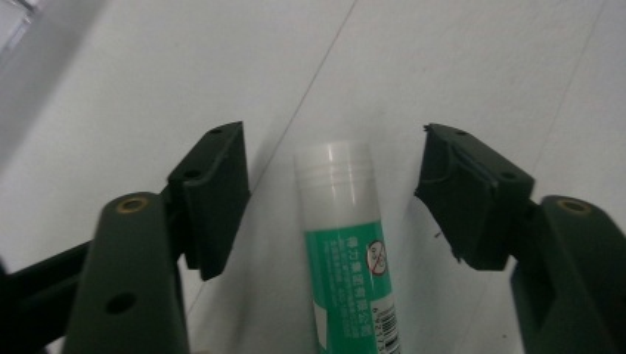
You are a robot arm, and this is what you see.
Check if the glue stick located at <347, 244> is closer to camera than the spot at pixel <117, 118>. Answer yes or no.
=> yes
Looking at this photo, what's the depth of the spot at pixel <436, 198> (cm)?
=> about 10.0 centimetres
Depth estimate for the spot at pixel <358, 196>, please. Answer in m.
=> about 0.094 metres
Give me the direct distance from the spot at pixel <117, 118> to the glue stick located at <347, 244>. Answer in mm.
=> about 97 millimetres
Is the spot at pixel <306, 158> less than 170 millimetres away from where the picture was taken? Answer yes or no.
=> yes
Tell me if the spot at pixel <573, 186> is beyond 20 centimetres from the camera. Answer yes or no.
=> no
